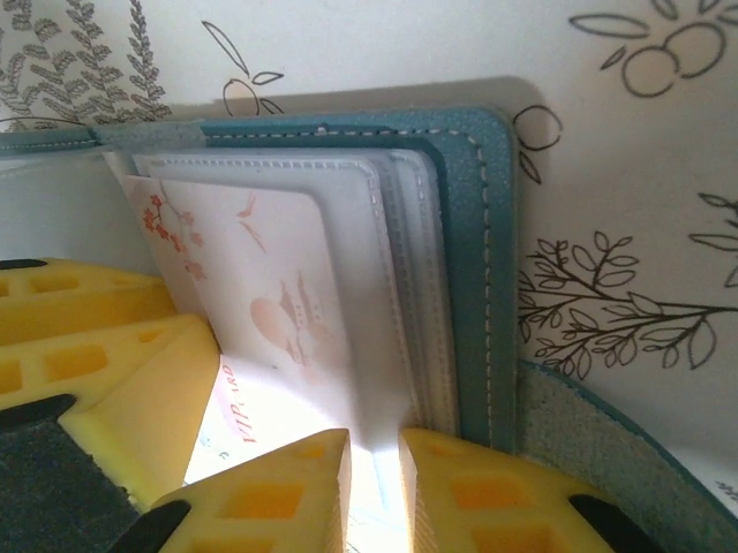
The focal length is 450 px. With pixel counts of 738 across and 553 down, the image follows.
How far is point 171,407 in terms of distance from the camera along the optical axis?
0.301 ft

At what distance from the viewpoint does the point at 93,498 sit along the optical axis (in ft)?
0.247

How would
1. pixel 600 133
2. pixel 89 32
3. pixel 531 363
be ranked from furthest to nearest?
pixel 89 32 > pixel 531 363 > pixel 600 133

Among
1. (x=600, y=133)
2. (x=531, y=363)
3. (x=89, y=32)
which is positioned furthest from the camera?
(x=89, y=32)

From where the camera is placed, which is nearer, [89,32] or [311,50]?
[311,50]

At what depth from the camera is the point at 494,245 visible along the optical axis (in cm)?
6.3

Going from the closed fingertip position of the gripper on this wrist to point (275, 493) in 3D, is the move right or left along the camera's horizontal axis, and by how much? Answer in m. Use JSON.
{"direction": "left", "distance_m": 0.017}

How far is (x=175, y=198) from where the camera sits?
9.3 centimetres

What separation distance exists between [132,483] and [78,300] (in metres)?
0.047

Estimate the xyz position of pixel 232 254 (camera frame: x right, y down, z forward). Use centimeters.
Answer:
(-2.8, -0.4, 9.0)

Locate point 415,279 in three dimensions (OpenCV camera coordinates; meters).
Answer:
(0.007, 0.001, 0.071)

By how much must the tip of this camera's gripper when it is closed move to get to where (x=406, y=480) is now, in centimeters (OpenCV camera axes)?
(0.5, 0.4, -0.6)

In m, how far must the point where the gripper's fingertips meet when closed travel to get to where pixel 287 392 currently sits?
0.026

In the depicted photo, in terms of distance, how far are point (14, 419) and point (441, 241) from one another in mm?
69

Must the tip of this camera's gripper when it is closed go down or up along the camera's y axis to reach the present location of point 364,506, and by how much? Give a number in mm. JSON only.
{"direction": "down", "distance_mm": 29}

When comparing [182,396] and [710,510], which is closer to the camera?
[710,510]

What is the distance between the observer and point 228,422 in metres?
0.140

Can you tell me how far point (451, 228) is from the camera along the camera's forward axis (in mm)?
65

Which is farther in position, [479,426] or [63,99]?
[63,99]

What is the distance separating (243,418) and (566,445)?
0.091 m

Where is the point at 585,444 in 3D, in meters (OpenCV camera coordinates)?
(0.034, 0.027, 0.071)

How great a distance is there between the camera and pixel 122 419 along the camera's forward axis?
0.077 metres

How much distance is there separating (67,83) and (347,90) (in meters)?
0.084

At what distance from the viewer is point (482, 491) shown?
71 mm

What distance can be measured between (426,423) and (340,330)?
25 mm

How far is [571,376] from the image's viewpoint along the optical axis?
0.233 ft

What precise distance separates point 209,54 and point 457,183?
0.052m
